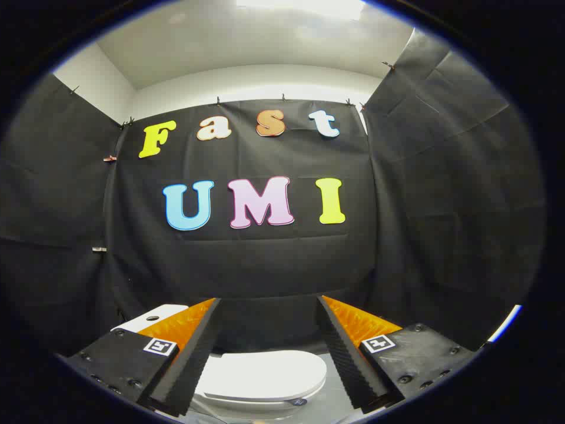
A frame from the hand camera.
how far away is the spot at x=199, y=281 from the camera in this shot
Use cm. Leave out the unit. 92.3
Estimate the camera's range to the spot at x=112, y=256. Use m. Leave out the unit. 0.817
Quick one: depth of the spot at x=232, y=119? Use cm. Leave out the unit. 132.3
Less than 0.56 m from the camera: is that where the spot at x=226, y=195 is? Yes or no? no
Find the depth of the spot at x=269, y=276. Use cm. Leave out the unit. 99.8
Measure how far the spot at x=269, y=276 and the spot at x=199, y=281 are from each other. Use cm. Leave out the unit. 39.5
